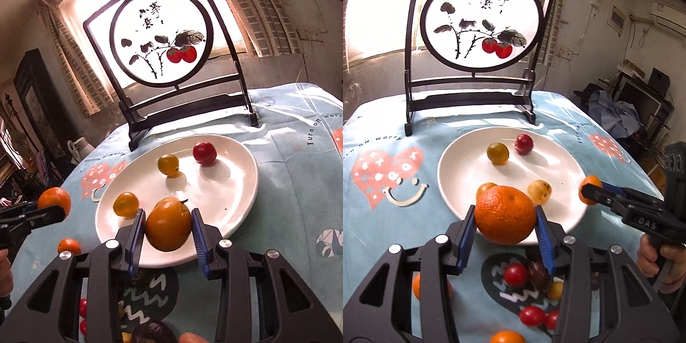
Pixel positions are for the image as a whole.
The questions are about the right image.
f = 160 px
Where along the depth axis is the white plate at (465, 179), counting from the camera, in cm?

The depth is 25.9 cm.

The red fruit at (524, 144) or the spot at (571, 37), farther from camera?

The spot at (571, 37) is farther.

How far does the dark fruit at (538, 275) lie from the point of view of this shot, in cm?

Roughly 15.5 cm.

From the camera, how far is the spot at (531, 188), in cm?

The camera is 23.8 cm from the spot at (531, 188).

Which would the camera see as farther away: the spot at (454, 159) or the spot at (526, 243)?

The spot at (454, 159) lies farther out.

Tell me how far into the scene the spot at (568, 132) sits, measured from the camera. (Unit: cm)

Its depth is about 45.0 cm.

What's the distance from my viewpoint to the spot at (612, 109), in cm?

99.0 cm or so.

